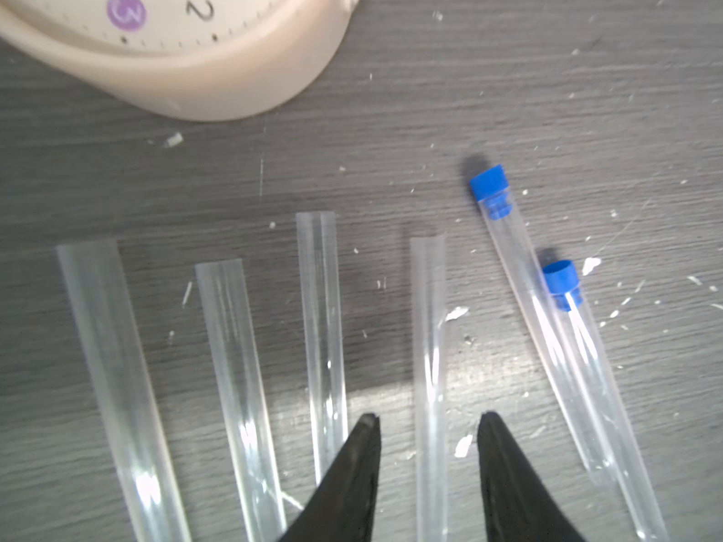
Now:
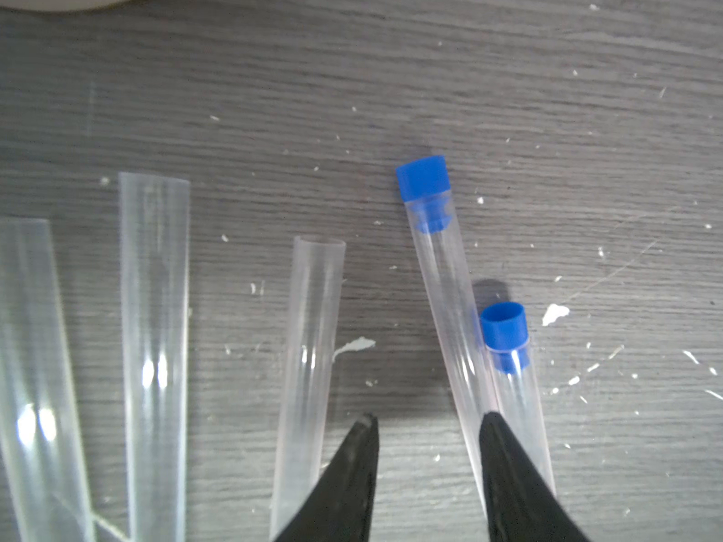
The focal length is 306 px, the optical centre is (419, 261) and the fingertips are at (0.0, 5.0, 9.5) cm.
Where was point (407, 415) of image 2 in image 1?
[499, 363]
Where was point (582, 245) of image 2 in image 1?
[599, 211]
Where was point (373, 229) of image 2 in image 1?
[455, 226]
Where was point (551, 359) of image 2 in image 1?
[594, 300]
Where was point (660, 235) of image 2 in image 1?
[652, 194]
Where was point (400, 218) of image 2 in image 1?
[473, 214]
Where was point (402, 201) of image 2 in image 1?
[474, 202]
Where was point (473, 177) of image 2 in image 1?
[517, 177]
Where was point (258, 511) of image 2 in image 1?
[399, 463]
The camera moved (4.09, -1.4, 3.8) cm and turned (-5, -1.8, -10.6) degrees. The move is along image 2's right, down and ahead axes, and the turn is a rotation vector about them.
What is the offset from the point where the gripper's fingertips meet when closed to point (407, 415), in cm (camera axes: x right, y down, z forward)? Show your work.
In image 1: (499, 363)
Lens distortion: small
Corrected for the turn = (499, 363) rotated by (5, 1.8, 10.6) degrees = (490, 348)
Disparity in x = 490 - 407 = 83 px
Pixels from centre = 490 - 419 = 71 px
Depth = (focal length * move right - pixels from centre * move ahead) / disparity = (306 * 4.09 - 71 * 3.8) / 83 = (1251.54 - 269.8) / 83 = 981.74 / 83 = 11.8 cm
Right of the camera ~ -0.5 cm
Down from the camera ~ 5.6 cm
From the fingertips = (right, down, depth) - fingertips = (-0.5, 5.6, 11.8) - (0.0, 5.0, 9.5) = (-0.5, 0.6, 2.3) cm
Is that point where the fingertips would close? no
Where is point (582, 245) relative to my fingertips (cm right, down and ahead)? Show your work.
In image 1: (599, 211)
Lens distortion: small
Corrected for the turn = (599, 211) rotated by (5, 1.8, 10.6) degrees = (624, 218)
Disparity in x = 624 - 582 = 42 px
Pixels from centre = 624 - 419 = 205 px
Depth = (focal length * move right - pixels from centre * move ahead) / disparity = (306 * 4.09 - 205 * 3.8) / 42 = (1251.54 - 779) / 42 = 472.54 / 42 = 11.3 cm
Right of the camera = (x - centre x) * depth / focal length = (582 - 419) * 11.3 / 306 = 6.0 cm
Down from the camera = (y - centre y) * depth / focal length = (245 - 261) * 11.3 / 306 = -0.6 cm
From the fingertips = (right, down, depth) - fingertips = (6.0, -0.6, 11.3) - (0.0, 5.0, 9.5) = (6.0, -5.6, 1.8) cm
Is that point where the fingertips would close? no
